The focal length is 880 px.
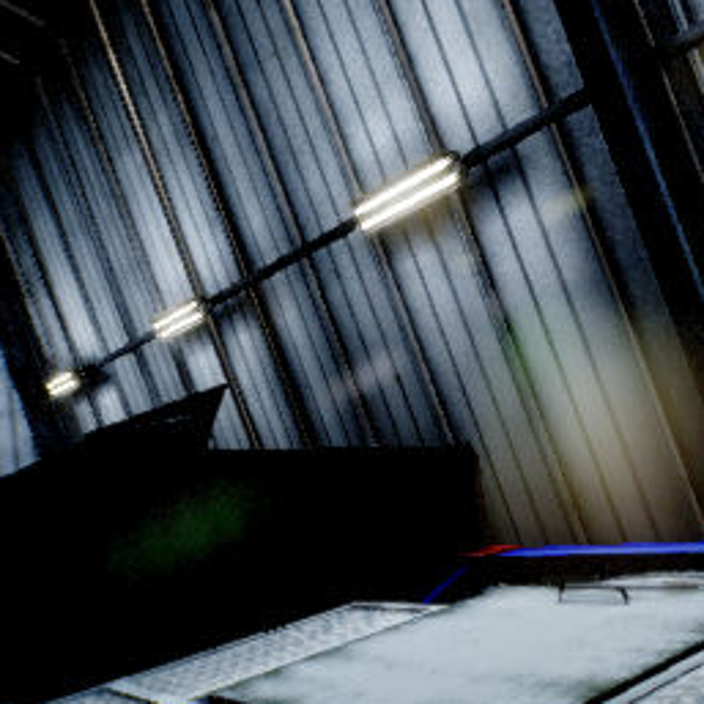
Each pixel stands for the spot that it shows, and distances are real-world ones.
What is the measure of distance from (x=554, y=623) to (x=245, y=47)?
908cm

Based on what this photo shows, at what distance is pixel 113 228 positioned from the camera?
14943mm

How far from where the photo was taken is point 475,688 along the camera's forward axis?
89.4 inches

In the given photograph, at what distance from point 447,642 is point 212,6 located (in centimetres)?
958

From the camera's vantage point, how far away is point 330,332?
10.7 metres

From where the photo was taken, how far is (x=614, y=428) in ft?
25.2

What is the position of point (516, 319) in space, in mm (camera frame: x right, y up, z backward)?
(1601, 334, -8246)

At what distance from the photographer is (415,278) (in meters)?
9.25

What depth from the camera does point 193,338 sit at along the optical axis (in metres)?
13.8

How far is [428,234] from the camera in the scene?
349 inches

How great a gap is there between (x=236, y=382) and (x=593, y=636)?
10.9 metres

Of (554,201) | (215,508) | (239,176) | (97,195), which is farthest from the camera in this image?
(97,195)

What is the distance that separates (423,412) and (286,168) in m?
3.33

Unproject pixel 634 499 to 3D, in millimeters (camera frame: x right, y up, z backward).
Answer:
(2577, -1321, -7774)

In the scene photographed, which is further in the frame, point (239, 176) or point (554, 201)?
point (239, 176)

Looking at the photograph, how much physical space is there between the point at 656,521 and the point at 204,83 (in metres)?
7.73

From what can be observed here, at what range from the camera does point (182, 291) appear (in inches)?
538

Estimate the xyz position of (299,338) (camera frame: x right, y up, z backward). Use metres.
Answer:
(-0.60, 0.22, -11.43)

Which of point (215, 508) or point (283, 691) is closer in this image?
point (283, 691)

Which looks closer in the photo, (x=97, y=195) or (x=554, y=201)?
(x=554, y=201)

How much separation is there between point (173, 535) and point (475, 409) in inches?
216

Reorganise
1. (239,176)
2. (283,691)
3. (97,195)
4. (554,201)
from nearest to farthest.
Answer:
1. (283,691)
2. (554,201)
3. (239,176)
4. (97,195)

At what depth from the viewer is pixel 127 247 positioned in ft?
48.4
